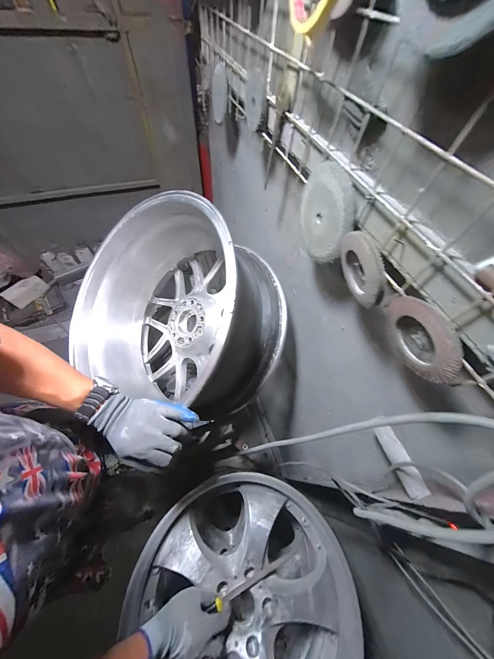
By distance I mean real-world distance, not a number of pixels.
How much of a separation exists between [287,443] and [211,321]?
32.8 cm

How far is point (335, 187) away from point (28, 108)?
1.517m

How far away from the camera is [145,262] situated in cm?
62.6

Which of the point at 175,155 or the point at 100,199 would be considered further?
the point at 175,155

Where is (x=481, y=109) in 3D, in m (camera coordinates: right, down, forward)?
(0.168, -0.158, 0.161)

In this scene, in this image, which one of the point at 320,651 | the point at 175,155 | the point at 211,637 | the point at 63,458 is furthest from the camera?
the point at 175,155

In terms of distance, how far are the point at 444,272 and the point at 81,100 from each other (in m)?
1.617

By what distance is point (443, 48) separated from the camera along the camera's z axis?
15.2 cm

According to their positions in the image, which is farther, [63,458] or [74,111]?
[74,111]

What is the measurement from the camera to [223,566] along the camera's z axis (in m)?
0.500

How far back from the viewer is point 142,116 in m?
1.178

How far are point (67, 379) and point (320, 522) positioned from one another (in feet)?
2.128

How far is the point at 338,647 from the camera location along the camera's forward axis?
1.526ft

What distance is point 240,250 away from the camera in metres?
0.586

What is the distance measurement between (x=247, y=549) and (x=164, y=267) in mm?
750

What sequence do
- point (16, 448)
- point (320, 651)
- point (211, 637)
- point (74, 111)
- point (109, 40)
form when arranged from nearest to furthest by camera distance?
point (16, 448)
point (211, 637)
point (320, 651)
point (109, 40)
point (74, 111)

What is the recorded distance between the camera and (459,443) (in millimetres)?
277

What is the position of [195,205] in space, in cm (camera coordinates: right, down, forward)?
(-10.1, -24.4, 44.5)

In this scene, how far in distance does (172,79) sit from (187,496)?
1.629 meters

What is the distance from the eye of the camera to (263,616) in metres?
0.470

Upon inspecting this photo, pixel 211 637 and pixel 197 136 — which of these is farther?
pixel 197 136

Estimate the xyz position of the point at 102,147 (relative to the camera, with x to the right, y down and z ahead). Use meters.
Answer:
(-0.862, -1.081, 1.338)

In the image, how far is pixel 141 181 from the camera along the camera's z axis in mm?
1222
